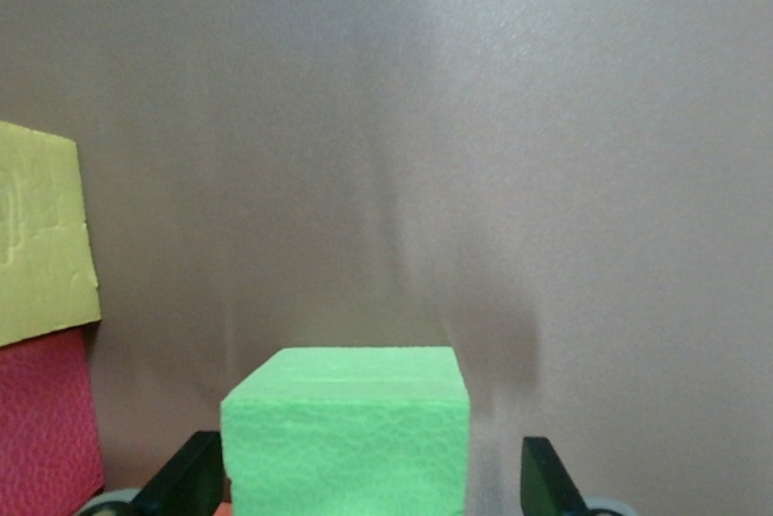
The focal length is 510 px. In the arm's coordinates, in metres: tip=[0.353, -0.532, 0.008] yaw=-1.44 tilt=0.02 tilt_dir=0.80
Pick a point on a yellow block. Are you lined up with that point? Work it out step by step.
Yellow block: at (28, 245)
Going straight down, the gripper lands at: (373, 463)
Error right in the picture ≈ -0.098 m
Error up in the picture ≈ 0.072 m
Picture right, in the arm's axes = (cos(yaw), sin(yaw)) = (cos(-1.44), sin(-1.44)) = (0.130, -0.991)
Picture up, in the arm's axes = (-sin(yaw), cos(yaw)) = (0.991, 0.130)
Move = error right × picture right + error up × picture up = -0.098 × (0.130, -0.991) + 0.072 × (0.991, 0.130) = (0.059, 0.106) m
Target = tip + move = (0.353, -0.532) + (0.059, 0.106) = (0.412, -0.426) m
Length of the move = √(0.059² + 0.106²) = 0.121 m
Lined up (within 0.02 m)? 0.121 ≥ 0.02, so no
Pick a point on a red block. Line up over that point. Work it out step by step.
Red block: at (33, 428)
Going straight down, the gripper lands at: (373, 463)
Error right in the picture ≈ -0.102 m
Error up in the picture ≈ 0.017 m
Picture right, in the arm's axes = (cos(yaw), sin(yaw)) = (cos(-1.44), sin(-1.44)) = (0.130, -0.991)
Picture up, in the arm's axes = (-sin(yaw), cos(yaw)) = (0.991, 0.130)
Move = error right × picture right + error up × picture up = -0.102 × (0.130, -0.991) + 0.017 × (0.991, 0.130) = (0.004, 0.103) m
Target = tip + move = (0.353, -0.532) + (0.004, 0.103) = (0.357, -0.429) m
Length of the move = √(0.004² + 0.103²) = 0.103 m
Already lined up (within 0.02 m)? 0.103 ≥ 0.02, so no
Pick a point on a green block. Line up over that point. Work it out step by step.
Green block: at (347, 461)
Going straight down, the gripper lands at: (373, 463)
Error right in the picture ≈ -0.002 m
Error up in the picture ≈ 0.022 m
Picture right, in the arm's axes = (cos(yaw), sin(yaw)) = (cos(-1.44), sin(-1.44)) = (0.130, -0.991)
Picture up, in the arm's axes = (-sin(yaw), cos(yaw)) = (0.991, 0.130)
Move = error right × picture right + error up × picture up = -0.002 × (0.130, -0.991) + 0.022 × (0.991, 0.130) = (0.022, 0.005) m
Target = tip + move = (0.353, -0.532) + (0.022, 0.005) = (0.375, -0.527) m
Length of the move = √(0.022² + 0.005²) = 0.023 m
Already lined up (within 0.02 m)? 0.023 ≥ 0.02, so no
